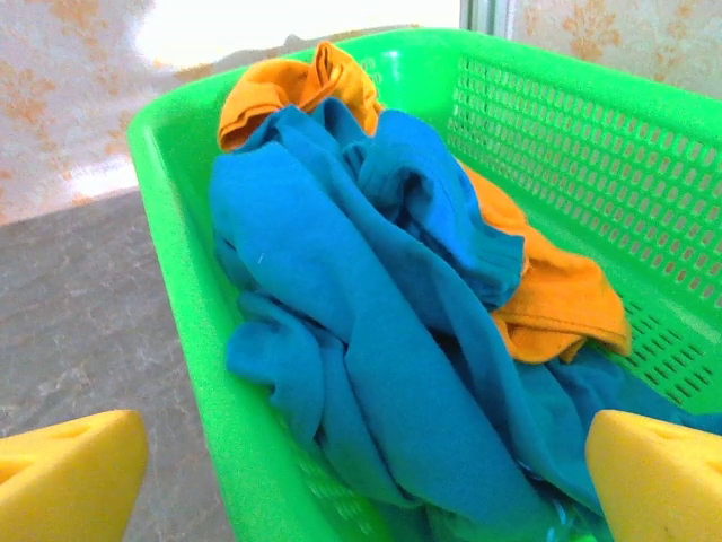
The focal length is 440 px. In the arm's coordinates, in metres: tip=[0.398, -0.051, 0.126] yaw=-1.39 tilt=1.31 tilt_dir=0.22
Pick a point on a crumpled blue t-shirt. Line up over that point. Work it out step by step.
Crumpled blue t-shirt: at (371, 339)
Where the gripper would land: (386, 508)
Gap right in the picture ≈ 0.000 m
Gap up in the picture ≈ 0.033 m
Picture right, in the arm's axes = (cos(yaw), sin(yaw)) = (cos(-1.39), sin(-1.39)) = (0.180, -0.984)
Picture up, in the arm's axes = (-sin(yaw), cos(yaw)) = (0.984, 0.180)
Move = gap right × picture right + gap up × picture up = 0.000 × (0.180, -0.984) + 0.033 × (0.984, 0.180) = (0.032, 0.006) m
Target = tip + move = (0.398, -0.051) + (0.032, 0.006) = (0.430, -0.045) m
Length of the move = √(0.032² + 0.006²) = 0.033 m
Lined up before moving (within 0.02 m)? 0.033 ≥ 0.02, so no
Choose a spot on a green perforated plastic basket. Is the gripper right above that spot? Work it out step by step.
Green perforated plastic basket: at (169, 226)
Where the gripper would land: (386, 508)
Gap right in the picture ≈ -0.085 m
Gap up in the picture ≈ 0.103 m
Picture right, in the arm's axes = (cos(yaw), sin(yaw)) = (cos(-1.39), sin(-1.39)) = (0.180, -0.984)
Picture up, in the arm's axes = (-sin(yaw), cos(yaw)) = (0.984, 0.180)
Move = gap right × picture right + gap up × picture up = -0.085 × (0.180, -0.984) + 0.103 × (0.984, 0.180) = (0.086, 0.102) m
Target = tip + move = (0.398, -0.051) + (0.086, 0.102) = (0.484, 0.051) m
Length of the move = √(0.086² + 0.102²) = 0.133 m
Lined up (within 0.02 m)? 0.133 ≥ 0.02, so no
